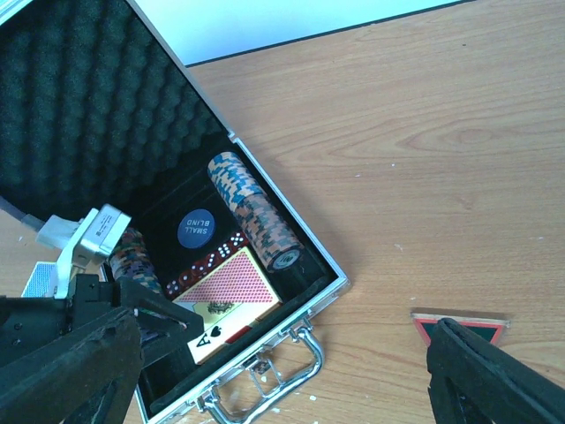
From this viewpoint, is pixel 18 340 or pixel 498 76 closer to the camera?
pixel 18 340

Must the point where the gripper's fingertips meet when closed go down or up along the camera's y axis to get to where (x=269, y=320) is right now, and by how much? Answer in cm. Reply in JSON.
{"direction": "down", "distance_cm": 5.5}

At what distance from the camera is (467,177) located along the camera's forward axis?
309 millimetres

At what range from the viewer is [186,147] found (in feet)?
1.247

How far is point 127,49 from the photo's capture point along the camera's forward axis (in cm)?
27.5

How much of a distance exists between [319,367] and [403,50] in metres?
0.354

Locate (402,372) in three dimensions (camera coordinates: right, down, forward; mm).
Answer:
(91, 123, 260)

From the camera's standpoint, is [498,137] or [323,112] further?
[323,112]

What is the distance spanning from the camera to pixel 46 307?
20.9cm

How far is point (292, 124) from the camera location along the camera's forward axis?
1.345 feet

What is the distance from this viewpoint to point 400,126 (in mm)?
357

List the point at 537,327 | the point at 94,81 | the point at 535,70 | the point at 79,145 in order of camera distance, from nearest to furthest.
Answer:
1. the point at 537,327
2. the point at 94,81
3. the point at 79,145
4. the point at 535,70

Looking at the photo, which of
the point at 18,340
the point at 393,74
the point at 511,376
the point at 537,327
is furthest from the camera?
the point at 393,74

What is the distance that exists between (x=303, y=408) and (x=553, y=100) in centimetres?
34.9

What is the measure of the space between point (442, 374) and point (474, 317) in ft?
0.676

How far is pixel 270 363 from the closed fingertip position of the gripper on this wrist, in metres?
0.217

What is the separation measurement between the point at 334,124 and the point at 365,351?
0.778 ft

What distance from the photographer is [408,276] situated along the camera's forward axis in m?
0.289

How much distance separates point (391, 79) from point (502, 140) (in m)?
0.138

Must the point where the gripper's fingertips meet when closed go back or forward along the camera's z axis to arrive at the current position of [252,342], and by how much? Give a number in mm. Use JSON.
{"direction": "forward", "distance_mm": 183}

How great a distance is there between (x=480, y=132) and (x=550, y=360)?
0.651 ft

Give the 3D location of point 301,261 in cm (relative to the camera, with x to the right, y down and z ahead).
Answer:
(1.7, 4.6, 30.9)

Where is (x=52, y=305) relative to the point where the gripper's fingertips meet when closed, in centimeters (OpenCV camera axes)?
(-14.4, 2.6, 11.6)

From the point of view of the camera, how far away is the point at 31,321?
20.1 centimetres

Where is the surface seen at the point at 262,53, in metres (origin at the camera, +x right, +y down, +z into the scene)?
(-0.028, -0.223, 0.489)

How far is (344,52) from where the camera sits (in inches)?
17.06

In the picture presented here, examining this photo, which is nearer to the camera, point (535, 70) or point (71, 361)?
point (71, 361)
